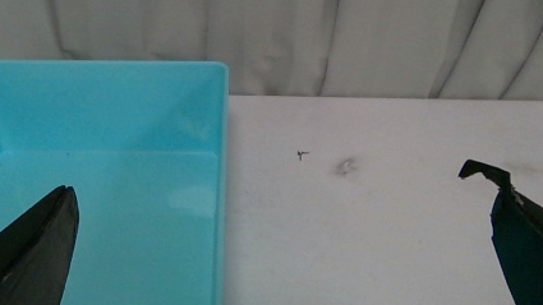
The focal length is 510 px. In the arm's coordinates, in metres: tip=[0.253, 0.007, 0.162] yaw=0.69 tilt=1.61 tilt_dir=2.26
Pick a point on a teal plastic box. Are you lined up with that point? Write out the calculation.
Teal plastic box: pixel (130, 133)
Where the gripper would land, going straight down: below the picture
Error right in the picture ≈ -0.099 m
Error up in the picture ≈ 0.342 m
Picture right, in the arm's axes = (cos(yaw), sin(yaw)) = (cos(0.69), sin(0.69)) = (0.771, 0.637)
Picture up, in the arm's axes = (-sin(yaw), cos(yaw)) = (-0.637, 0.771)
Move = error right · picture right + error up · picture up = -0.099 · (0.771, 0.637) + 0.342 · (-0.637, 0.771) = (-0.294, 0.201) m
Goal = tip + move = (0.253, 0.007) + (-0.294, 0.201) = (-0.041, 0.208) m
Length of the move = √((-0.294)² + 0.201²) = 0.356 m
Lined up (within 0.02 m)? 0.356 ≥ 0.02, so no
